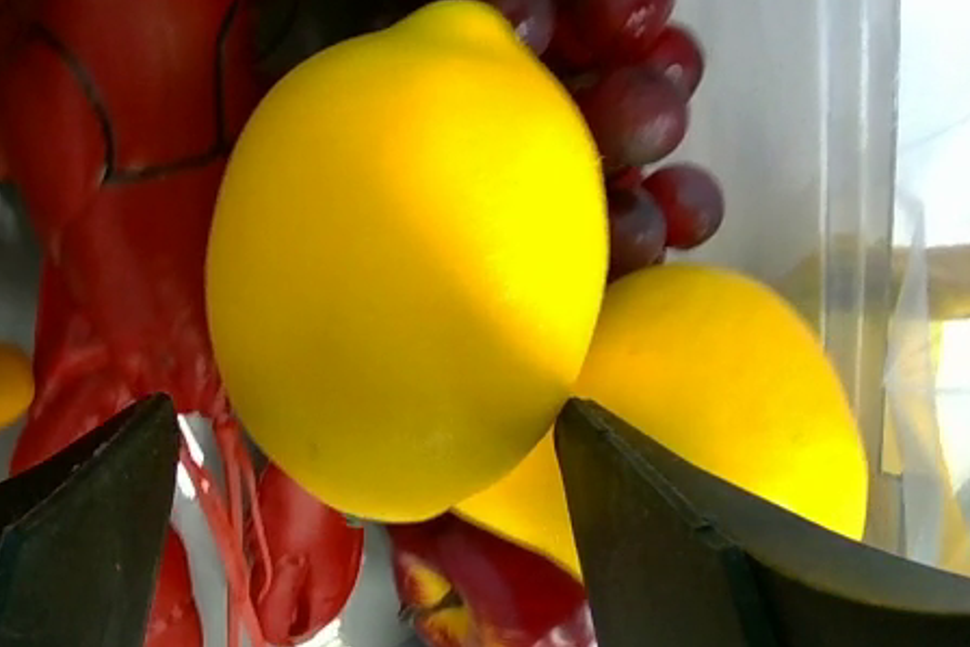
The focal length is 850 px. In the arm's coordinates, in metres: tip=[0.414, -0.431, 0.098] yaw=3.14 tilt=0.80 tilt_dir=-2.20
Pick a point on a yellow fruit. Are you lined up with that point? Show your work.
Yellow fruit: at (408, 249)
Where the gripper would land if it went straight down: (373, 422)
Offset right in the picture ~ -0.005 m, after correcting for the viewing angle (in raw pixels, the point is right of the landing spot)
Offset up in the picture ~ 0.034 m
Picture right, in the arm's axes = (cos(yaw), sin(yaw)) = (cos(3.14), sin(3.14)) = (-1.000, 0.002)
Picture up, in the arm's axes = (-sin(yaw), cos(yaw)) = (-0.002, -1.000)
Move = offset right * picture right + offset up * picture up = -0.005 * (-1.000, 0.002) + 0.034 * (-0.002, -1.000) = (0.005, -0.034) m
New position = tip + move = (0.414, -0.431) + (0.005, -0.034) = (0.419, -0.465) m
Distance to move = sqrt(0.005**2 + (-0.034)**2) = 0.034 m
Lined up (within 0.02 m)? 0.034 >= 0.02, so no
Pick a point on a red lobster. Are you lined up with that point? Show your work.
Red lobster: at (113, 120)
Where the gripper would land if it went straight down: (373, 422)
Offset right in the picture ~ -0.035 m
Offset up in the picture ~ 0.052 m
Picture right, in the arm's axes = (cos(yaw), sin(yaw)) = (cos(3.14), sin(3.14)) = (-1.000, 0.002)
Picture up, in the arm's axes = (-sin(yaw), cos(yaw)) = (-0.002, -1.000)
Move = offset right * picture right + offset up * picture up = -0.035 * (-1.000, 0.002) + 0.052 * (-0.002, -1.000) = (0.035, -0.052) m
New position = tip + move = (0.414, -0.431) + (0.035, -0.052) = (0.449, -0.483) m
Distance to move = sqrt(0.035**2 + (-0.052)**2) = 0.063 m
Lined up (within 0.02 m)? 0.063 >= 0.02, so no
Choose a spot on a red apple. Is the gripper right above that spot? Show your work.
Red apple: at (494, 606)
Where the gripper would land if it went straight down: (373, 422)
Offset right in the picture ~ 0.049 m
Offset up in the picture ~ -0.066 m
Picture right, in the arm's axes = (cos(yaw), sin(yaw)) = (cos(3.14), sin(3.14)) = (-1.000, 0.002)
Picture up, in the arm's axes = (-sin(yaw), cos(yaw)) = (-0.002, -1.000)
Move = offset right * picture right + offset up * picture up = 0.049 * (-1.000, 0.002) + (-0.066) * (-0.002, -1.000) = (-0.049, 0.066) m
New position = tip + move = (0.414, -0.431) + (-0.049, 0.066) = (0.365, -0.365) m
Distance to move = sqrt((-0.049)**2 + 0.066**2) = 0.082 m
Lined up (within 0.02 m)? 0.082 >= 0.02, so no
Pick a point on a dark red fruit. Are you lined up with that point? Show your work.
Dark red fruit: at (687, 191)
Where the gripper would land if it went straight down: (373, 422)
Offset right in the picture ~ 0.090 m
Offset up in the picture ~ 0.036 m
Picture right, in the arm's axes = (cos(yaw), sin(yaw)) = (cos(3.14), sin(3.14)) = (-1.000, 0.002)
Picture up, in the arm's axes = (-sin(yaw), cos(yaw)) = (-0.002, -1.000)
Move = offset right * picture right + offset up * picture up = 0.090 * (-1.000, 0.002) + 0.036 * (-0.002, -1.000) = (-0.090, -0.036) m
New position = tip + move = (0.414, -0.431) + (-0.090, -0.036) = (0.324, -0.467) m
Distance to move = sqrt((-0.090)**2 + (-0.036)**2) = 0.097 m
Lined up (within 0.02 m)? 0.097 >= 0.02, so no
